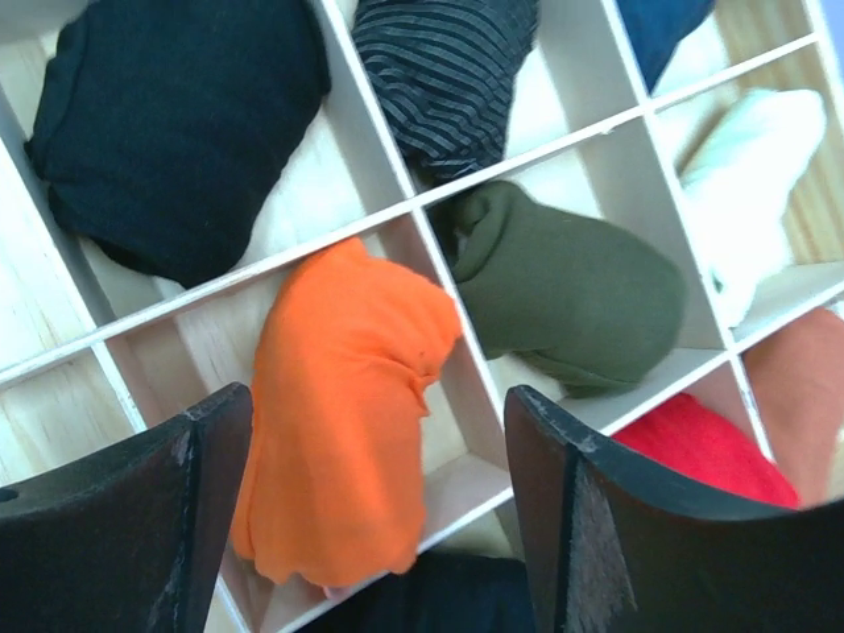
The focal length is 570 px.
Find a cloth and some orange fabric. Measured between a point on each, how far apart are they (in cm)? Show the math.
Cloth: pixel (186, 79), depth ≈ 17.0 cm
Orange fabric: pixel (361, 330), depth ≈ 17.4 cm
Difference across the image ≈ 9.2 cm
Depth difference = 17.4 − 17.0 = 0.4 cm
Total distance = √(difference across the image² + depth difference²) = √(9.2² + 0.4²) = 9.2 cm
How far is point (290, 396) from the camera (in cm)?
16.8
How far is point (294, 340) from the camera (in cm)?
17.0
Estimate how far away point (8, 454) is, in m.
0.19
